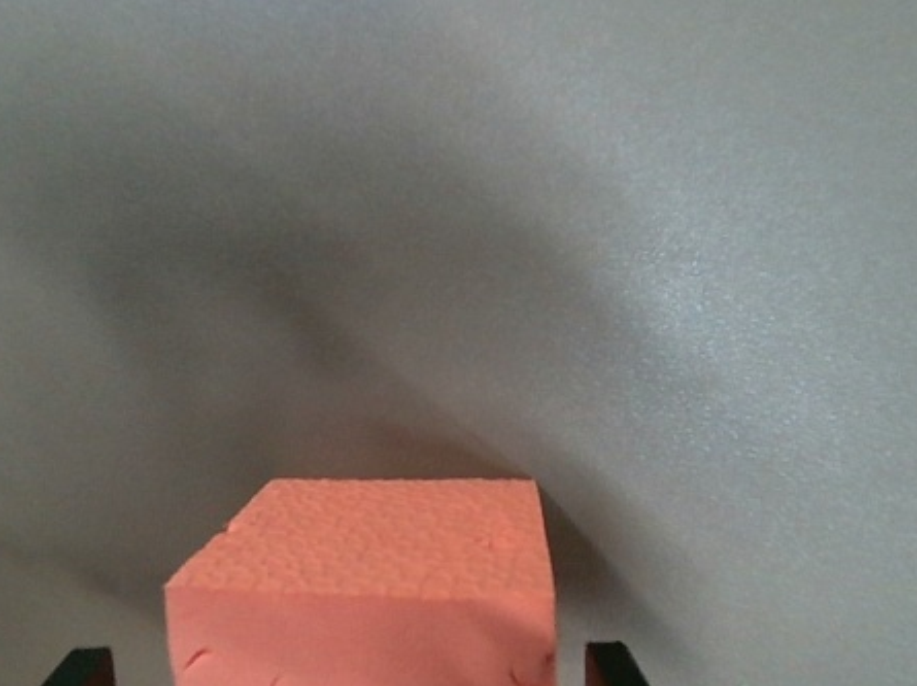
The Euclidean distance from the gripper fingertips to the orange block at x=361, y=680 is 2.2 in.
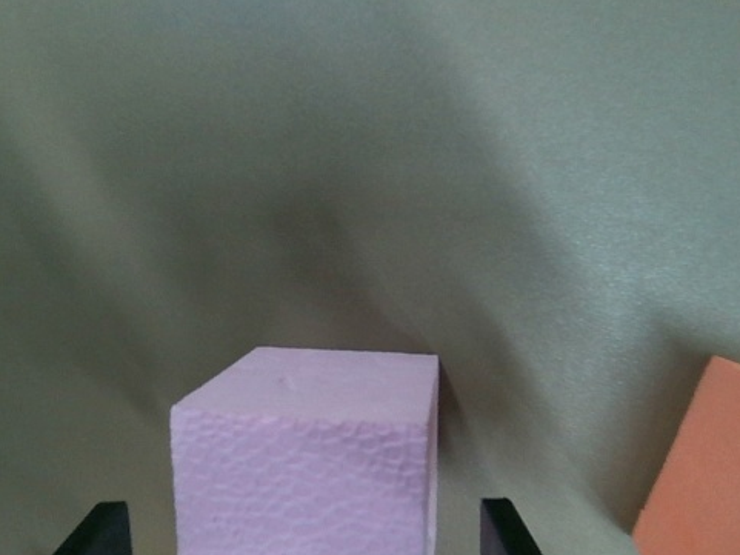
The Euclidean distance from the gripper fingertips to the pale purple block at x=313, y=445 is 2.0 in.
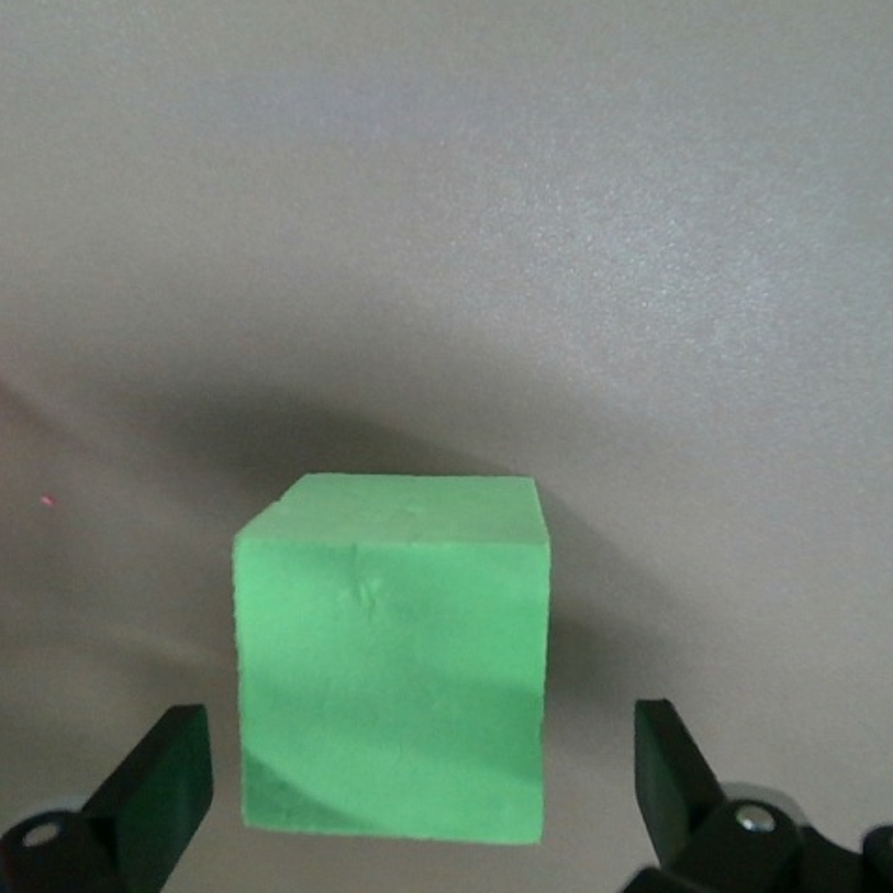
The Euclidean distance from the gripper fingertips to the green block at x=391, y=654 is 1.7 in.
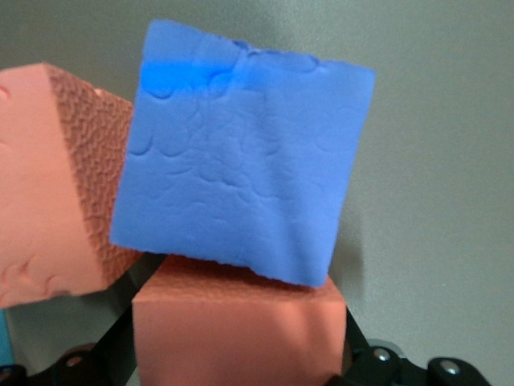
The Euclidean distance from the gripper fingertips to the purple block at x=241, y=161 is 4.2 in.
